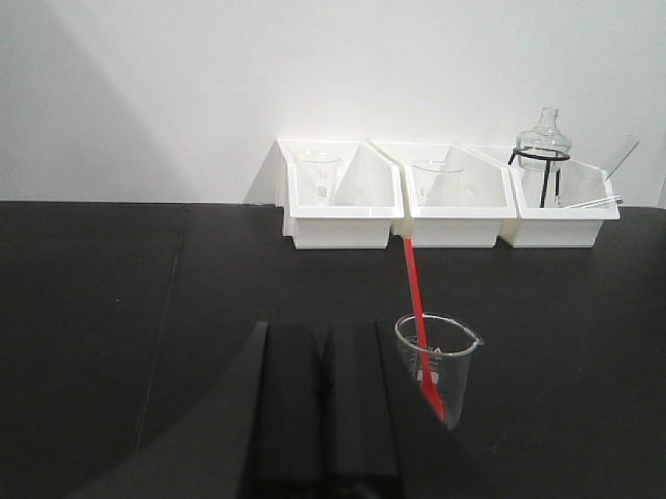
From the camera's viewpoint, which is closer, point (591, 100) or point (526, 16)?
point (526, 16)

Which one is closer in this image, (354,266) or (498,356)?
(498,356)

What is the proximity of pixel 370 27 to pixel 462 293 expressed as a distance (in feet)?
1.496

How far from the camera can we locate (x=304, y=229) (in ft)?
2.201

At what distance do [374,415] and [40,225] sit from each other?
0.734 metres

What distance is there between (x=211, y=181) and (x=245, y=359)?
770 millimetres

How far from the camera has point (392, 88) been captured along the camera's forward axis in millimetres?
850

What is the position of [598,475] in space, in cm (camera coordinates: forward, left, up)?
(34.7, -18.8, -16.6)

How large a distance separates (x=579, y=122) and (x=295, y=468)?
1001 millimetres

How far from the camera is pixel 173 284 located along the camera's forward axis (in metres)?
0.565

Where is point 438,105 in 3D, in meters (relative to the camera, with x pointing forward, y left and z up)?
(0.874, -0.203, 0.207)

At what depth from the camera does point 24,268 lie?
1.894ft

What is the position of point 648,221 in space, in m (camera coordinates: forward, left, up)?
(0.914, -0.582, 0.010)

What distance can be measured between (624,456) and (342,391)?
373mm

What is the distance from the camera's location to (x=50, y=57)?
0.745 metres

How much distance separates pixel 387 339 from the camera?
10.6cm

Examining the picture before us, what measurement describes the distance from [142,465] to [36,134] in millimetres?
828

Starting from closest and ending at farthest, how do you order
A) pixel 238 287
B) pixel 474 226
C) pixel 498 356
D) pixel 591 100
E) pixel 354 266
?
pixel 498 356 < pixel 238 287 < pixel 354 266 < pixel 474 226 < pixel 591 100

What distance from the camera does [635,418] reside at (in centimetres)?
40.6

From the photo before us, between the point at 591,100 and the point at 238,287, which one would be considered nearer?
the point at 238,287

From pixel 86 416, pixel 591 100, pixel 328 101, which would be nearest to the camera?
pixel 86 416

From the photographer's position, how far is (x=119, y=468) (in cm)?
6.7

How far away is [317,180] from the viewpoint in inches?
32.40
